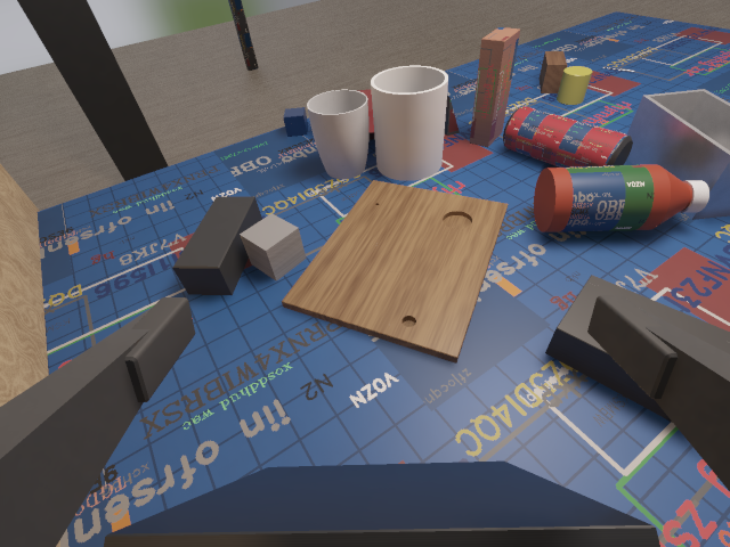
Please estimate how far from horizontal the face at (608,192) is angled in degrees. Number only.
43
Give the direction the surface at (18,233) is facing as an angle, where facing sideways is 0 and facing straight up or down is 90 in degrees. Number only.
0
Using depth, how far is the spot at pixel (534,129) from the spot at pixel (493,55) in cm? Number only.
9.8
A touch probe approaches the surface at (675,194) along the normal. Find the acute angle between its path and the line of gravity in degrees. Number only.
56
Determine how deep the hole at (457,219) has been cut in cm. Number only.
0.6
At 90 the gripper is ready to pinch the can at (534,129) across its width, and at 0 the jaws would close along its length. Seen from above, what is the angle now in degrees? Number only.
48
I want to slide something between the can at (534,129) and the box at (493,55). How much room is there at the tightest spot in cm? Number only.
1.9
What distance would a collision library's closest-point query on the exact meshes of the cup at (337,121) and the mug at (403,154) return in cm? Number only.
0.5
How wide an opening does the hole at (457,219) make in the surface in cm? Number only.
3.1
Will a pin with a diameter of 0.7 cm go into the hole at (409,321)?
Yes.
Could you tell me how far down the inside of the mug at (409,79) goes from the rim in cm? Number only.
10.3
